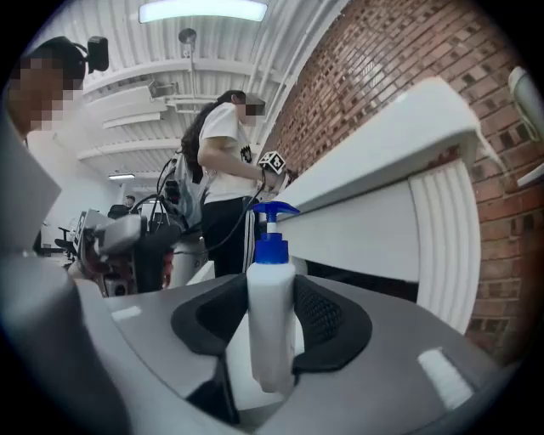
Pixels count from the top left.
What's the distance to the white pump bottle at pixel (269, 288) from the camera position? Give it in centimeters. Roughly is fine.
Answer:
9 centimeters
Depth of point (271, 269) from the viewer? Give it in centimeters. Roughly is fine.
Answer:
10 centimeters
